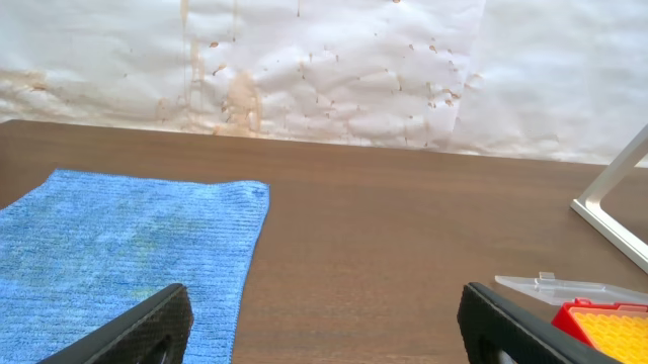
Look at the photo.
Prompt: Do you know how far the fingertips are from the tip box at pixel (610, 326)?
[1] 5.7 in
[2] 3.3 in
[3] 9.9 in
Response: [3]

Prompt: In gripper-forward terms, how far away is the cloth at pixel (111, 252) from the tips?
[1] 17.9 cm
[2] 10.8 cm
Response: [1]

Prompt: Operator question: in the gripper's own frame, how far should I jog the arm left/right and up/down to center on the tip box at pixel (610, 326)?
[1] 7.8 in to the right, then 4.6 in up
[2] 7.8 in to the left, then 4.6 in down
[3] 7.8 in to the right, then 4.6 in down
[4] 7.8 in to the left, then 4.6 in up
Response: [3]

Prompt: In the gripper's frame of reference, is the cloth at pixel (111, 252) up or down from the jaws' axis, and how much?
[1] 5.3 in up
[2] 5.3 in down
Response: [2]

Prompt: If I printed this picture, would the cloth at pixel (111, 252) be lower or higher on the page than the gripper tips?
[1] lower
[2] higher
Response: [2]

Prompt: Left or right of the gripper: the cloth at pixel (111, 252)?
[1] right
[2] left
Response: [2]

